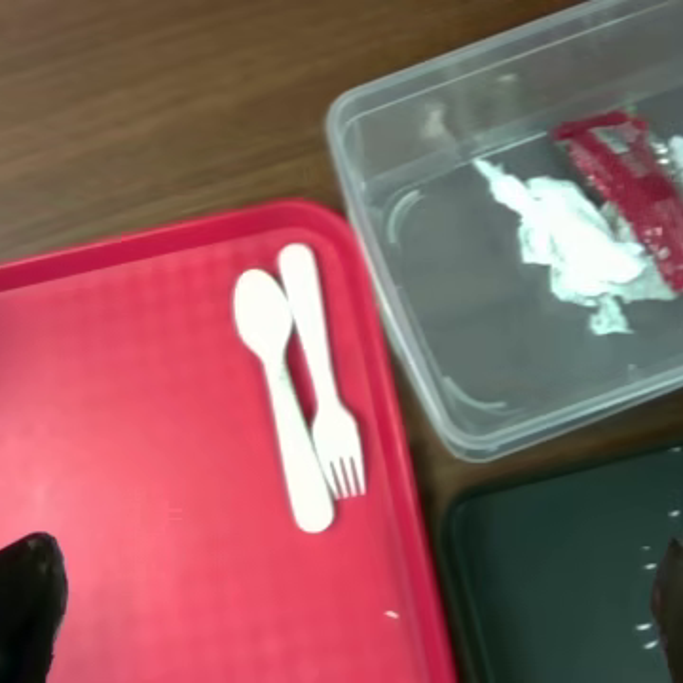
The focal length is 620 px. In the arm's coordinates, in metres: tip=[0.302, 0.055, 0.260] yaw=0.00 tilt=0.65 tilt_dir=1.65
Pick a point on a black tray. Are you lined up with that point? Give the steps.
Black tray: pixel (551, 539)
Where the gripper would land if it went straight down: (386, 503)
Offset right in the picture ≈ 0.093 m
Offset up in the picture ≈ -0.019 m
Picture right, in the arm's axes = (cos(yaw), sin(yaw)) = (cos(0.00), sin(0.00)) = (1.000, 0.000)
Picture up, in the arm's axes = (-sin(yaw), cos(yaw)) = (0.000, 1.000)
Move = offset right · picture right + offset up · picture up = 0.093 · (1.000, 0.000) + (-0.019) · (0.000, 1.000) = (0.093, -0.019) m
Target = tip + move = (0.302, 0.055) + (0.093, -0.019) = (0.395, 0.036) m
Length of the move = √(0.093² + (-0.019)²) = 0.095 m
Lined up (within 0.02 m)? 0.095 ≥ 0.02, so no
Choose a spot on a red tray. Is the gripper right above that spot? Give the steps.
Red tray: pixel (88, 418)
Where the gripper would land if it went straight down: (386, 503)
Offset right in the picture ≈ -0.185 m
Offset up in the picture ≈ 0.049 m
Picture right, in the arm's axes = (cos(yaw), sin(yaw)) = (cos(0.00), sin(0.00)) = (1.000, 0.000)
Picture up, in the arm's axes = (-sin(yaw), cos(yaw)) = (0.000, 1.000)
Move = offset right · picture right + offset up · picture up = -0.185 · (1.000, 0.000) + 0.049 · (0.000, 1.000) = (-0.185, 0.049) m
Target = tip + move = (0.302, 0.055) + (-0.185, 0.049) = (0.117, 0.104) m
Length of the move = √((-0.185)² + 0.049²) = 0.191 m
Lined up (within 0.02 m)? 0.191 ≥ 0.02, so no
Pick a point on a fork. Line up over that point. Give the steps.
Fork: pixel (336, 433)
Where the gripper would land if it went straight down: (386, 503)
Offset right in the picture ≈ -0.029 m
Offset up in the picture ≈ 0.040 m
Picture right, in the arm's axes = (cos(yaw), sin(yaw)) = (cos(0.00), sin(0.00)) = (1.000, 0.000)
Picture up, in the arm's axes = (-sin(yaw), cos(yaw)) = (0.000, 1.000)
Move = offset right · picture right + offset up · picture up = -0.029 · (1.000, 0.000) + 0.040 · (0.000, 1.000) = (-0.029, 0.040) m
Target = tip + move = (0.302, 0.055) + (-0.029, 0.040) = (0.273, 0.095) m
Length of the move = √((-0.029)² + 0.040²) = 0.049 m
Lined up already (within 0.02 m)? 0.049 ≥ 0.02, so no
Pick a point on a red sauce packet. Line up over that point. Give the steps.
Red sauce packet: pixel (606, 141)
Where the gripper would land if it went straight down: (386, 503)
Offset right in the picture ≈ 0.133 m
Offset up in the picture ≈ 0.213 m
Picture right, in the arm's axes = (cos(yaw), sin(yaw)) = (cos(0.00), sin(0.00)) = (1.000, 0.000)
Picture up, in the arm's axes = (-sin(yaw), cos(yaw)) = (0.000, 1.000)
Move = offset right · picture right + offset up · picture up = 0.133 · (1.000, 0.000) + 0.213 · (0.000, 1.000) = (0.133, 0.213) m
Target = tip + move = (0.302, 0.055) + (0.133, 0.213) = (0.435, 0.268) m
Length of the move = √(0.133² + 0.213²) = 0.251 m
Lined up already (within 0.02 m)? 0.251 ≥ 0.02, so no
